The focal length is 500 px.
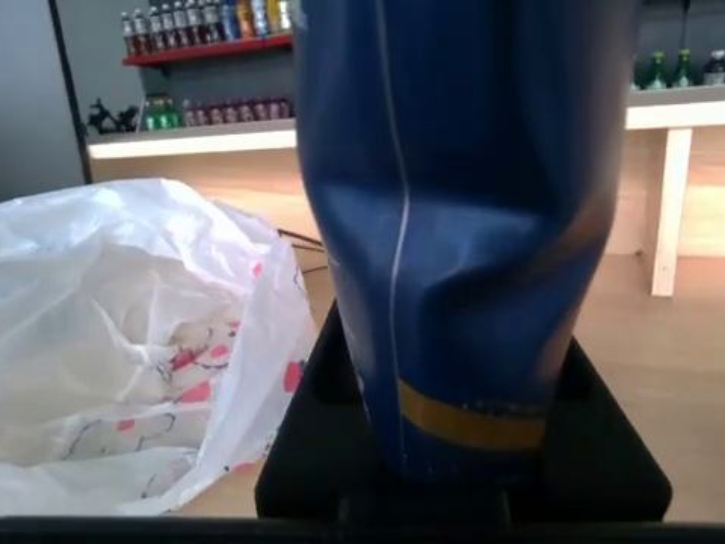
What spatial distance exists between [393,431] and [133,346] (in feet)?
1.496

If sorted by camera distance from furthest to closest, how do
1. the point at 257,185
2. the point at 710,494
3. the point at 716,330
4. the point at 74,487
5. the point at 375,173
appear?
1. the point at 257,185
2. the point at 716,330
3. the point at 74,487
4. the point at 710,494
5. the point at 375,173

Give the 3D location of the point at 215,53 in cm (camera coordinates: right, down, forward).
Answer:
(-54.2, -80.8, 186.3)

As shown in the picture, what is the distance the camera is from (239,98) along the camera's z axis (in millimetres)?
2075

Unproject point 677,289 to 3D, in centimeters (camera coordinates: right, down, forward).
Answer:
(29.1, 1.6, 43.3)

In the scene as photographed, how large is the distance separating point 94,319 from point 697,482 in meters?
0.491

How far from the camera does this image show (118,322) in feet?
1.576

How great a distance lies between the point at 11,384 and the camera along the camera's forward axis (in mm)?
407

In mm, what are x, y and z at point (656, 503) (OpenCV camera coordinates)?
(38, 30, 61)

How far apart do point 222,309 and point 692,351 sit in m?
0.400

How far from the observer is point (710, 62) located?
1365mm

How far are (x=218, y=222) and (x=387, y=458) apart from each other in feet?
1.281

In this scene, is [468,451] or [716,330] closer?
[468,451]

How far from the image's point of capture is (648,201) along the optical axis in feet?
1.515

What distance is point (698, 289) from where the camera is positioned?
426mm

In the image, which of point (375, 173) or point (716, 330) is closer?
point (375, 173)

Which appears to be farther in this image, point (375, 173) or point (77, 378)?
point (77, 378)

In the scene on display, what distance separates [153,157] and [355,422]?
0.775m

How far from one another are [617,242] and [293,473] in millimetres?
546

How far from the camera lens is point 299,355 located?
0.337 meters

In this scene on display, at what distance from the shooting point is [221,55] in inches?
78.79

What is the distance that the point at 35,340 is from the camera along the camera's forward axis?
428mm

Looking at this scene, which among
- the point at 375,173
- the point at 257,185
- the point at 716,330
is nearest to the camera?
the point at 375,173
